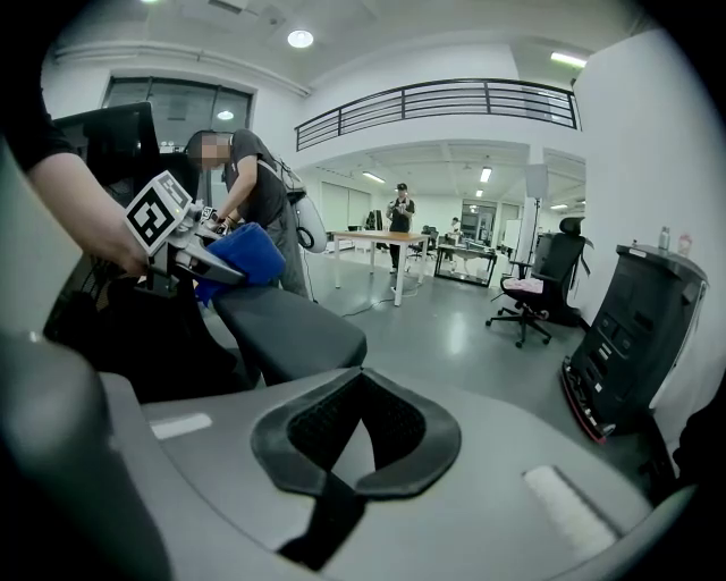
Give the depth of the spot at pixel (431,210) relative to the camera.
~6.03m

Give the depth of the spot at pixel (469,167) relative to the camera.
~3.14m

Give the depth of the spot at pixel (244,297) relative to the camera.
~0.20m

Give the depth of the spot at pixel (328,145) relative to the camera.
~3.41m

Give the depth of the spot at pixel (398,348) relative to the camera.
~1.28m

